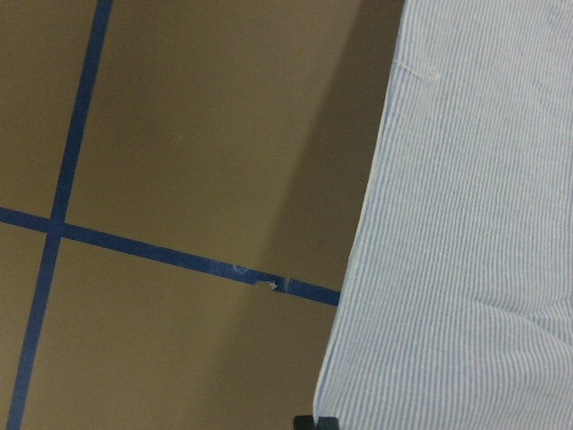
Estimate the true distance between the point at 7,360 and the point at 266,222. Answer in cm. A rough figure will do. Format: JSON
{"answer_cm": 20}

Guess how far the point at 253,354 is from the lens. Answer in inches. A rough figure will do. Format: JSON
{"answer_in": 11}

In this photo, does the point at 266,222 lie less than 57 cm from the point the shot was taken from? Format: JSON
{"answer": true}

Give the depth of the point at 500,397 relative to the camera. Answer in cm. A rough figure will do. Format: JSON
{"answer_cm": 23}

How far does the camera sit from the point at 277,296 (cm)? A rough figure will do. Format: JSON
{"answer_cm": 27}

